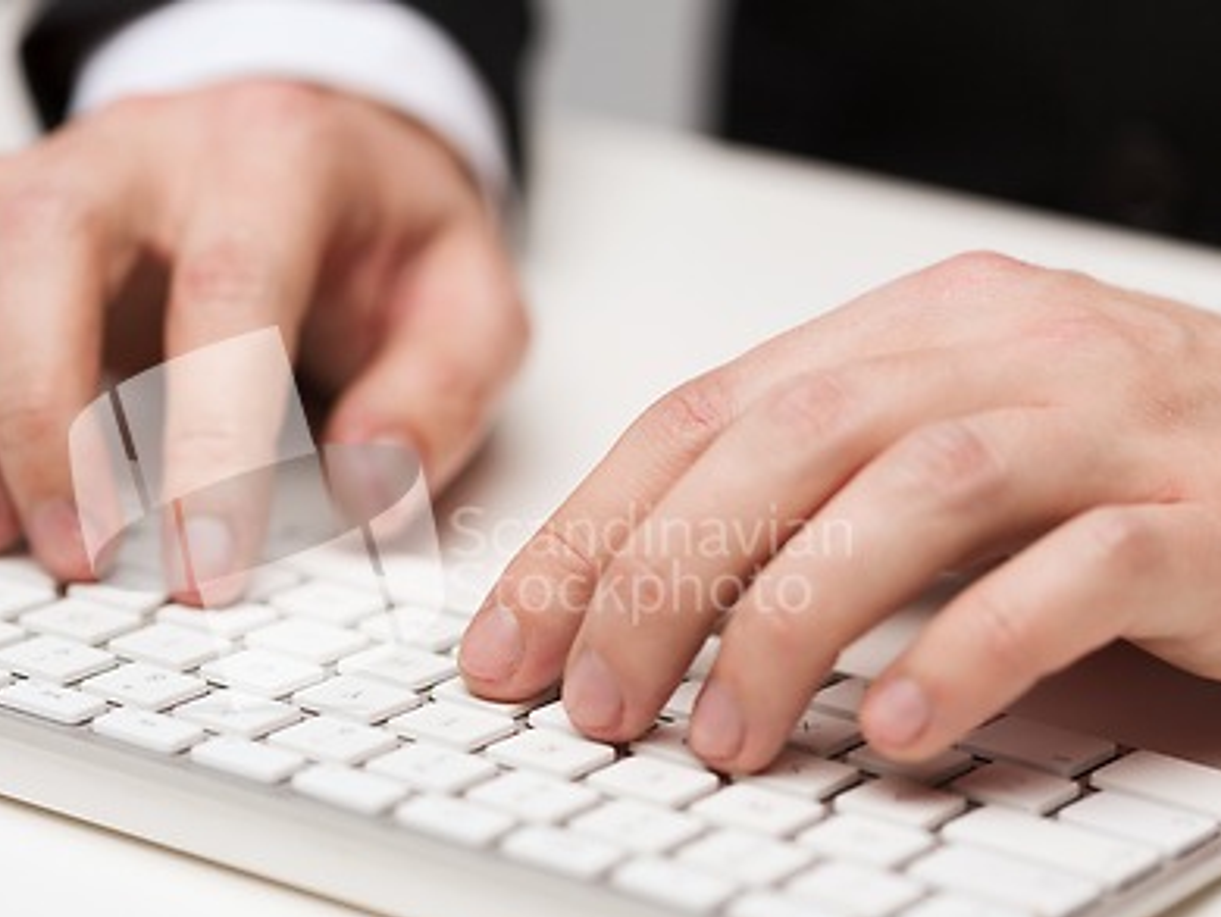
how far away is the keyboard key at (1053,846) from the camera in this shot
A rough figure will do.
44 centimeters.
